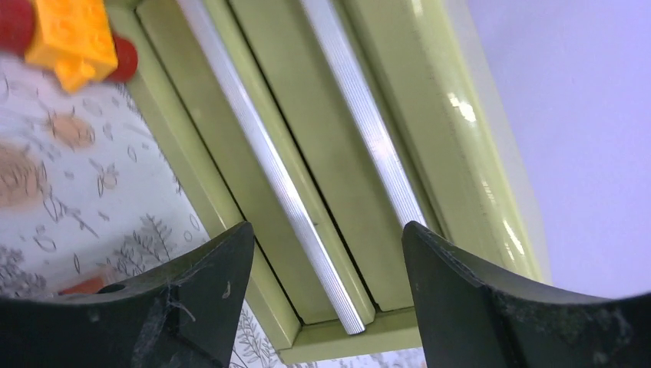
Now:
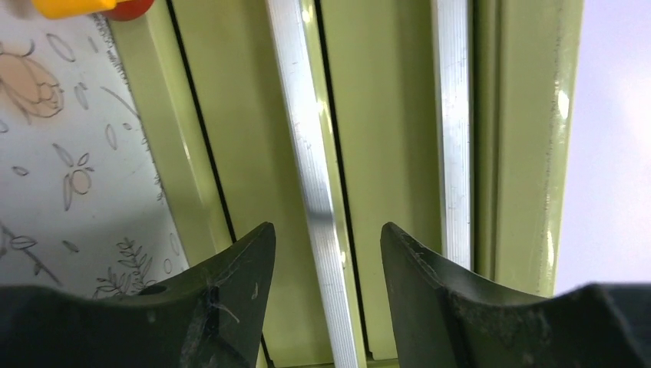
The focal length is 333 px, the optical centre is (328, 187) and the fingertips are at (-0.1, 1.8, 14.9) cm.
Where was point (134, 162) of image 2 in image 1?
[153, 168]
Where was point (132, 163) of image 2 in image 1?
[151, 169]
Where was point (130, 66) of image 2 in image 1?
[144, 110]
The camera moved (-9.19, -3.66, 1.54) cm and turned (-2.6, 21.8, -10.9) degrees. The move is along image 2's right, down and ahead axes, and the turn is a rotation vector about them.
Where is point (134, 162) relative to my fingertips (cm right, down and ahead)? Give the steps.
Same point in image 1: (153, 168)
Lens distortion: small
Corrected for the turn = (153, 168) rotated by (2.6, -21.8, 10.9) degrees = (-51, 83)
Disparity in x = -51 - 134 = -185 px
Pixels from centre = -51 - 328 = -379 px
Depth = (focal length * move right - pixels from centre * move ahead) / disparity = (333 * (-9.19) - (-379) * 1.54) / (-185) = (-3060.27 - (-583.66)) / (-185) = -2476.61 / (-185) = 13.4 cm
Right of the camera = (x - centre x) * depth / focal length = (134 - 328) * 13.4 / 333 = -7.8 cm
Down from the camera = (y - centre y) * depth / focal length = (162 - 187) * 13.4 / 333 = -1.0 cm
From the fingertips = (right, down, depth) - fingertips = (-7.8, -1.0, 13.4) - (-0.1, 1.8, 14.9) = (-7.7, -2.8, -1.5) cm
Between the fingers? no
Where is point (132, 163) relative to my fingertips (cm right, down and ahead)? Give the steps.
Same point in image 1: (151, 169)
Lens distortion: small
Corrected for the turn = (151, 169) rotated by (2.6, -21.8, 10.9) degrees = (-55, 84)
Disparity in x = -55 - 132 = -187 px
Pixels from centre = -55 - 328 = -383 px
Depth = (focal length * move right - pixels from centre * move ahead) / disparity = (333 * (-9.19) - (-383) * 1.54) / (-187) = (-3060.27 - (-589.82)) / (-187) = -2470.45 / (-187) = 13.2 cm
Right of the camera = (x - centre x) * depth / focal length = (132 - 328) * 13.2 / 333 = -7.8 cm
Down from the camera = (y - centre y) * depth / focal length = (163 - 187) * 13.2 / 333 = -1.0 cm
From the fingertips = (right, down, depth) - fingertips = (-7.8, -1.0, 13.2) - (-0.1, 1.8, 14.9) = (-7.7, -2.8, -1.7) cm
Between the fingers? no
